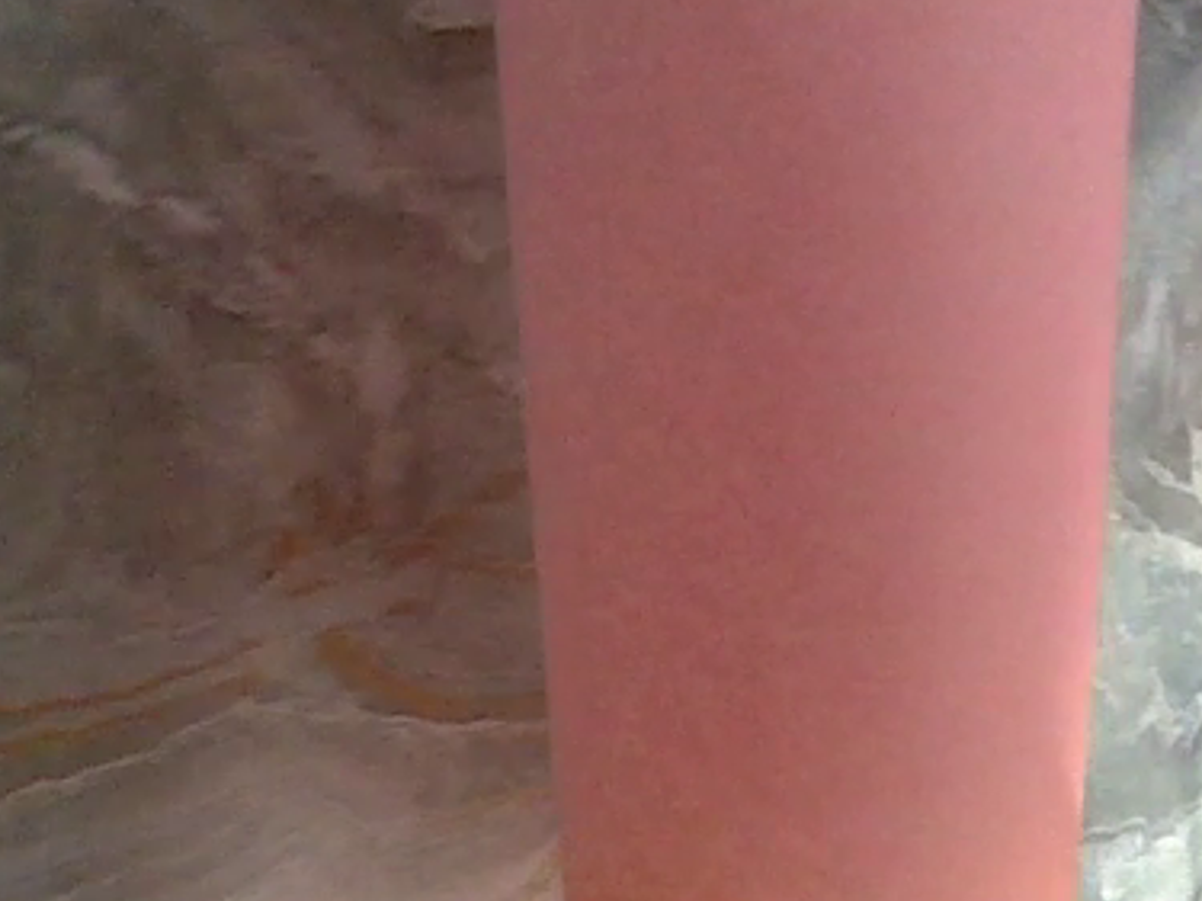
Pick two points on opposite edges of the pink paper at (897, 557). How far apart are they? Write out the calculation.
Physical size ~ 2.7 cm
Edges: (540, 557), (1097, 557)
Apparent size = 1097 - 540 = 557 px
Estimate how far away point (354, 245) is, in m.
0.117
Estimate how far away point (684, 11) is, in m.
0.049
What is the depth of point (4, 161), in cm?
9.2
